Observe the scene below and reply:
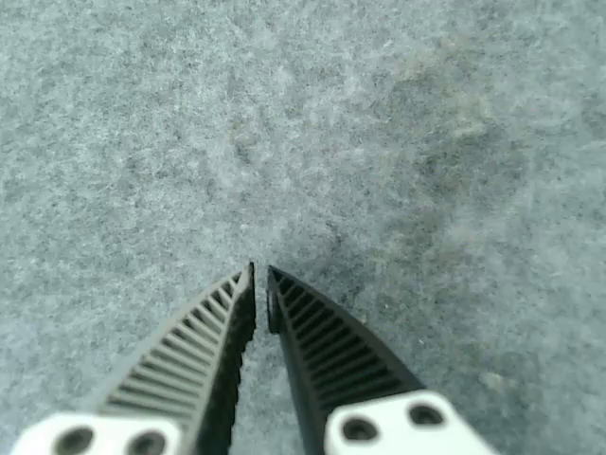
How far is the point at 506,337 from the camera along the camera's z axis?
16.5 centimetres

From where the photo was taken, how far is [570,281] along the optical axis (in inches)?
6.53

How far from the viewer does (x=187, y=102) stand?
18.2cm

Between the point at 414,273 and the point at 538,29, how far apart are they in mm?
112

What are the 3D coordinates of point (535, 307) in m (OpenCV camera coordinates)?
(0.091, 0.030, 0.166)

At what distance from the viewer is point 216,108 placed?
181 mm

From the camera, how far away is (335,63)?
0.18 meters

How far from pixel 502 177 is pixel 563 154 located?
25 millimetres

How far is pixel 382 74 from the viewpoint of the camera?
0.18 meters

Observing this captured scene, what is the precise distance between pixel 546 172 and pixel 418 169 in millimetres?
50

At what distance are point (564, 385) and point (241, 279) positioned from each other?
13.2cm

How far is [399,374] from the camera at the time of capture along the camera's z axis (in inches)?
3.40

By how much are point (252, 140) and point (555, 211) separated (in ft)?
0.41

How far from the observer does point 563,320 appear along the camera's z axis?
6.48 inches

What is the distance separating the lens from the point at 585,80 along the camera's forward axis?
0.565 feet

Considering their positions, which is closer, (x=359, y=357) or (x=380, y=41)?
(x=359, y=357)

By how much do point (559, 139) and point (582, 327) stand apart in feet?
0.24

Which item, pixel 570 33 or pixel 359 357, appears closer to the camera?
pixel 359 357

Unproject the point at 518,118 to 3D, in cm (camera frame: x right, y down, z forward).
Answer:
(8.7, -4.5, 17.2)

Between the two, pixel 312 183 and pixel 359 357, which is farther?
pixel 312 183

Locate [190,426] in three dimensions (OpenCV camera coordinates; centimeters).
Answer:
(-2.0, 3.5, 7.8)
